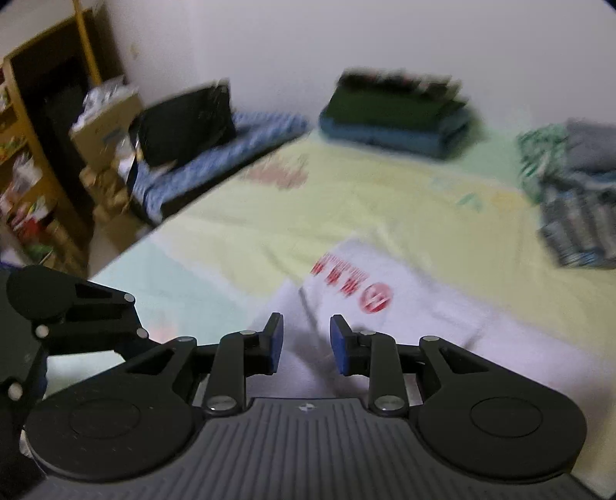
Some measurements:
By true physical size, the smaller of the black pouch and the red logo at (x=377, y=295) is the red logo.
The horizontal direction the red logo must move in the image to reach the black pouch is left.
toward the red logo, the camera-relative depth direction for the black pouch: closer
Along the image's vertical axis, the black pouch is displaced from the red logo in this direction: up.
